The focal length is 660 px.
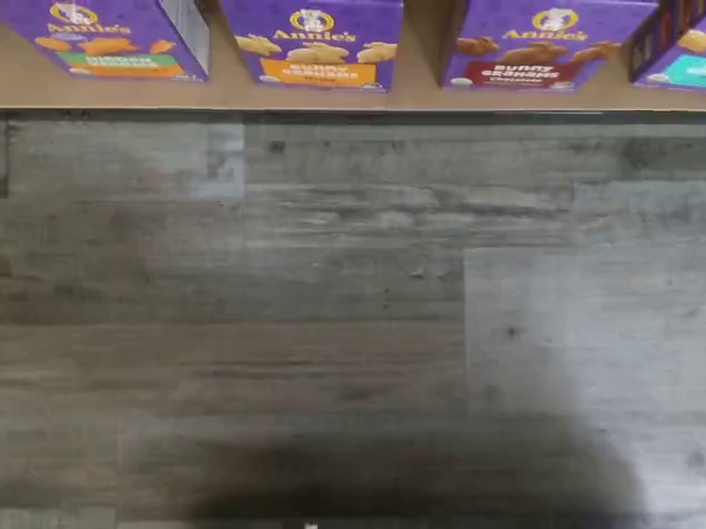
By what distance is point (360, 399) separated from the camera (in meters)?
0.737

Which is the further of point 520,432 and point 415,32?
point 520,432

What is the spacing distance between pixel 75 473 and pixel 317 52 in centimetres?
51.4

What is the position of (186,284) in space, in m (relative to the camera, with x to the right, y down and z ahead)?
(-0.195, 0.009, 0.741)

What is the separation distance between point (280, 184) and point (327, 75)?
15.5cm

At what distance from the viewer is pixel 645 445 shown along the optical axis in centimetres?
73.9

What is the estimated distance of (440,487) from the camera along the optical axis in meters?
0.733

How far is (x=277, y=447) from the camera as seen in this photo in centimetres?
73.3

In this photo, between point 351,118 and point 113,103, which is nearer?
point 113,103

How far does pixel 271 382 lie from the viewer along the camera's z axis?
737 millimetres

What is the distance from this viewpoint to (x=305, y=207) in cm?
74.7

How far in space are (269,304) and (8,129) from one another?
13.83 inches

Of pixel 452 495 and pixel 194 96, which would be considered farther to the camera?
pixel 452 495

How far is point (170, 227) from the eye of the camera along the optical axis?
74.4 cm

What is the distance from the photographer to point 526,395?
74.0cm

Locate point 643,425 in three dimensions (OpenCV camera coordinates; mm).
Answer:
(311, 165, 740)

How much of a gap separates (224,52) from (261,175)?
0.135 metres

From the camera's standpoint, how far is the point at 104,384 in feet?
2.410

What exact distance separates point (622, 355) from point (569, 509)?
17.9 cm

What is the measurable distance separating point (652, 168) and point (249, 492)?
0.575 metres

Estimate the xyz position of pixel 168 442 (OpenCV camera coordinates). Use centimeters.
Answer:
(-21.3, 18.2, 73.2)
